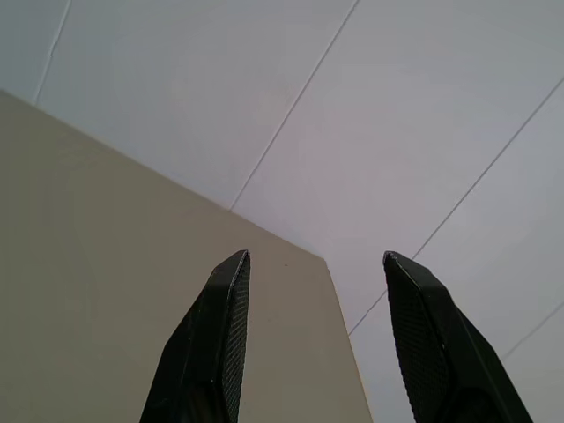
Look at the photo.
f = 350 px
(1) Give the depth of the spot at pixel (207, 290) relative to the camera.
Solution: 3.2 in
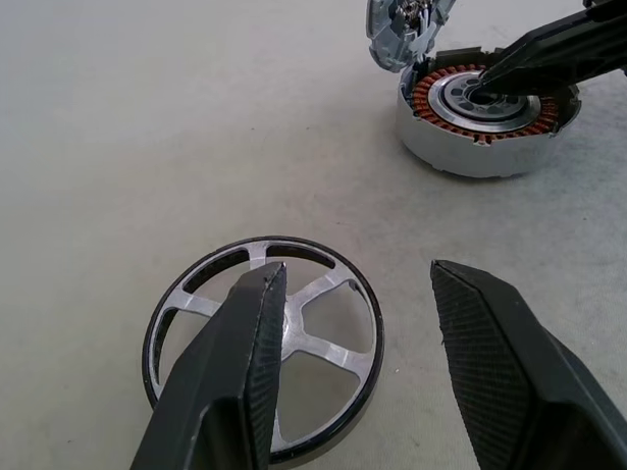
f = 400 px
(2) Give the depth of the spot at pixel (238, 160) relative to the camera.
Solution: 9.2 in
